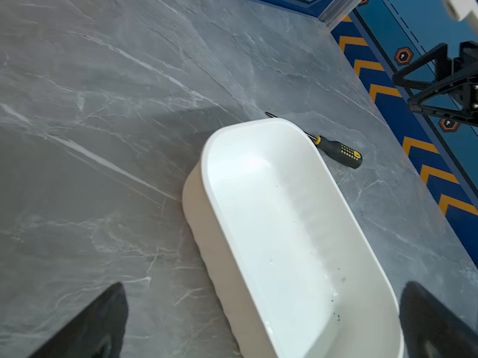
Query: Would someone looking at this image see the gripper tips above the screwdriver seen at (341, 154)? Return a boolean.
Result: False.
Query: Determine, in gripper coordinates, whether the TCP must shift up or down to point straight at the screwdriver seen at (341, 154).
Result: Move the gripper down.
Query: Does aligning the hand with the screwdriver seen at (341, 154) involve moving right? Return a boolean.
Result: True
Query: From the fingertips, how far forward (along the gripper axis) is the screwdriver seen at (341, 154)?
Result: Estimated 345 mm.
